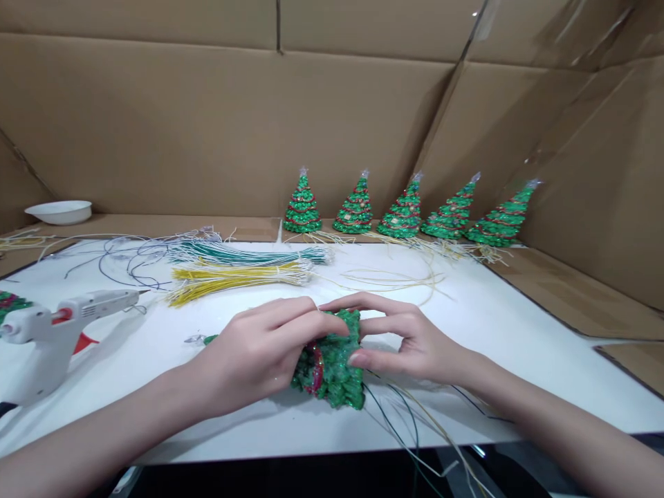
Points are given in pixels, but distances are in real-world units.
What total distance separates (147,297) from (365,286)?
0.343 metres

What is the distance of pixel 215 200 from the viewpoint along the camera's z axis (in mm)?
562

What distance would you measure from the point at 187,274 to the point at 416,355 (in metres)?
0.308

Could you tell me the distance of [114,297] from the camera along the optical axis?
0.718 ft

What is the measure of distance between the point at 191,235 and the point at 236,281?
241 millimetres

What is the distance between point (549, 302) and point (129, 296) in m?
0.616

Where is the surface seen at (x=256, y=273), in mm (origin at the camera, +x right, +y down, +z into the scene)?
(-122, 53, 334)

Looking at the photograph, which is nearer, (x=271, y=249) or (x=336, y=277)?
(x=336, y=277)

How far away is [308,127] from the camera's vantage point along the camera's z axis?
51.3cm

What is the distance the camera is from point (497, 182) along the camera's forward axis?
2.219ft

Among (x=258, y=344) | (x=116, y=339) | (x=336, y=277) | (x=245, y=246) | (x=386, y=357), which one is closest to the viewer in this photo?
(x=258, y=344)

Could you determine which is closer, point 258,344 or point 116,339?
point 258,344

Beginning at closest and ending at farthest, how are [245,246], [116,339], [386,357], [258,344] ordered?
[258,344]
[386,357]
[116,339]
[245,246]

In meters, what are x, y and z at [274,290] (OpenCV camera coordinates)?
(-0.095, 0.090, 0.342)

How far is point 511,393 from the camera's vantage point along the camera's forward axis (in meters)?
0.192

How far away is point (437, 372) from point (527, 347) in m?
0.209

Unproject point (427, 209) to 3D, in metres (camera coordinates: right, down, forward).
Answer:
(0.278, -0.158, 0.687)

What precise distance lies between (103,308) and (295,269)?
0.239m

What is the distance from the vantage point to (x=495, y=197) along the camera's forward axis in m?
0.712

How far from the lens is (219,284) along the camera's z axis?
1.031 feet

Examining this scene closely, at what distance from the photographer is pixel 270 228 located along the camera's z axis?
544 mm

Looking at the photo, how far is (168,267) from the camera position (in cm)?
35.8
